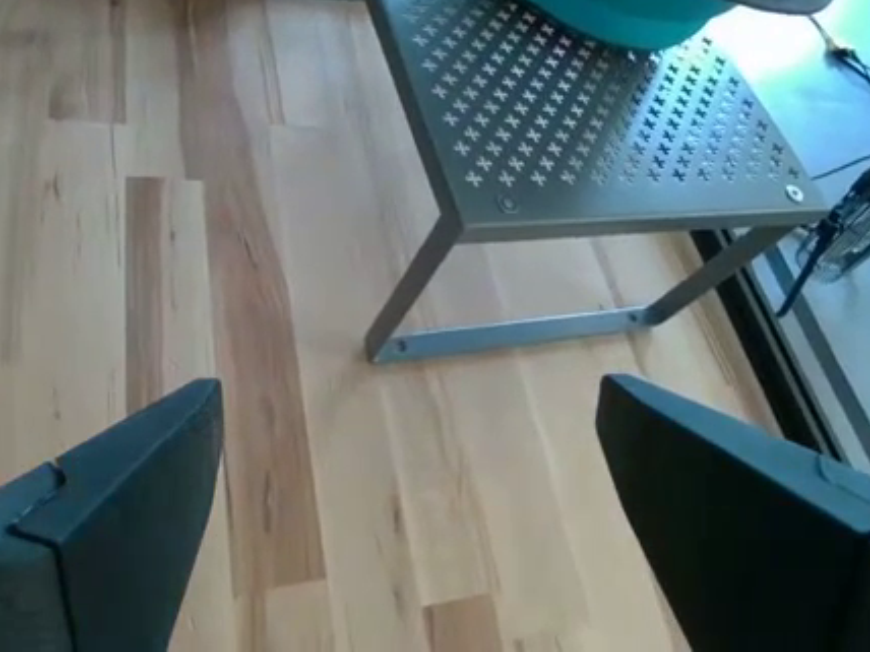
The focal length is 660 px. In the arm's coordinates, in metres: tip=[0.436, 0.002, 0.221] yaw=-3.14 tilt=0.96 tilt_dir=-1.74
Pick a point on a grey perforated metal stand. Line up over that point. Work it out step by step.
Grey perforated metal stand: at (588, 141)
Where the gripper would land: (265, 602)
Error right in the picture ≈ 0.117 m
Error up in the picture ≈ 0.180 m
Picture right, in the arm's axes = (cos(yaw), sin(yaw)) = (cos(-3.14), sin(-3.14)) = (-1.000, -0.002)
Picture up, in the arm's axes = (-sin(yaw), cos(yaw)) = (0.002, -1.000)
Move = error right × picture right + error up × picture up = 0.117 × (-1.000, -0.002) + 0.180 × (0.002, -1.000) = (-0.117, -0.180) m
Goal = tip + move = (0.436, 0.002) + (-0.117, -0.180) = (0.319, -0.178) m
Length of the move = √((-0.117)² + (-0.180)²) = 0.215 m
Lined up to begin with (within 0.02 m)? 0.215 ≥ 0.02, so no
